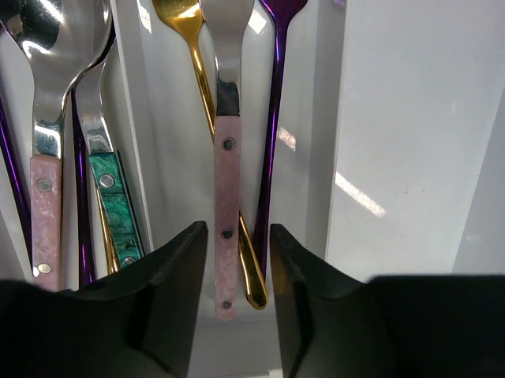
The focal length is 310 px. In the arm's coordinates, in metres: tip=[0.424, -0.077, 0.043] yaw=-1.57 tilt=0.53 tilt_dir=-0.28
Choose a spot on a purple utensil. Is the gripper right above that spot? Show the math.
Purple utensil: pixel (87, 261)
Where the gripper would land: (236, 223)
Error right in the image ~ -0.079 m
Error up in the image ~ -0.023 m
Image right, in the arm's axes = (cos(yaw), sin(yaw)) = (cos(-1.57), sin(-1.57)) = (0.001, -1.000)
Image up, in the arm's axes = (-sin(yaw), cos(yaw)) = (1.000, 0.001)
Move = error right * image right + error up * image up = -0.079 * (0.001, -1.000) + (-0.023) * (1.000, 0.001) = (-0.023, 0.079) m
Target = tip + move = (0.424, -0.077) + (-0.023, 0.079) = (0.401, 0.002) m
Length of the move = sqrt((-0.023)**2 + 0.079**2) = 0.082 m
Lined up (within 0.02 m)? 0.082 >= 0.02, so no
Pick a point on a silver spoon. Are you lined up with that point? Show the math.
Silver spoon: pixel (60, 35)
Where the gripper would land: (236, 223)
Error right in the image ~ -0.061 m
Error up in the image ~ 0.082 m
Image right, in the arm's axes = (cos(yaw), sin(yaw)) = (cos(-1.57), sin(-1.57)) = (0.001, -1.000)
Image up, in the arm's axes = (-sin(yaw), cos(yaw)) = (1.000, 0.001)
Move = error right * image right + error up * image up = -0.061 * (0.001, -1.000) + 0.082 * (1.000, 0.001) = (0.082, 0.061) m
Target = tip + move = (0.424, -0.077) + (0.082, 0.061) = (0.506, -0.016) m
Length of the move = sqrt(0.082**2 + 0.061**2) = 0.102 m
Lined up (within 0.02 m)? 0.102 >= 0.02, so no
